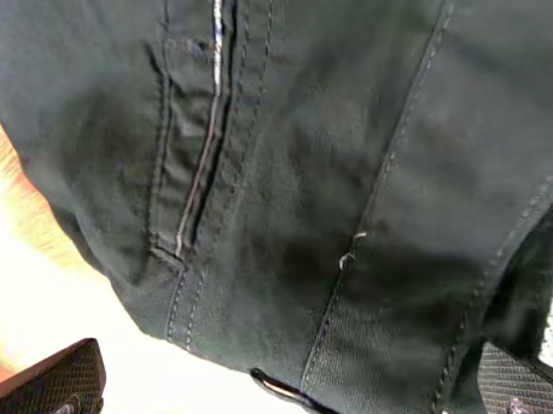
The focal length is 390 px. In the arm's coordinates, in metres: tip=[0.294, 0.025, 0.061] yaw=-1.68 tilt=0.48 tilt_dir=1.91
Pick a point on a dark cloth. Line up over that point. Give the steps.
Dark cloth: at (316, 299)
Going straight down, the gripper lands at: (343, 279)
Offset right in the picture ≈ -0.007 m
Offset up in the picture ≈ -0.009 m
Picture right, in the arm's axes = (cos(yaw), sin(yaw)) = (cos(-1.68), sin(-1.68)) = (-0.109, -0.994)
Picture up, in the arm's axes = (-sin(yaw), cos(yaw)) = (0.994, -0.109)
Move = offset right · picture right + offset up · picture up = -0.007 · (-0.109, -0.994) + (-0.009) · (0.994, -0.109) = (-0.008, 0.008) m
Target = tip + move = (0.294, 0.025) + (-0.008, 0.008) = (0.286, 0.033) m
Distance to move = √((-0.008)² + 0.008²) = 0.011 m
Lined up before the move (within 0.02 m)? 0.011 < 0.02, so yes
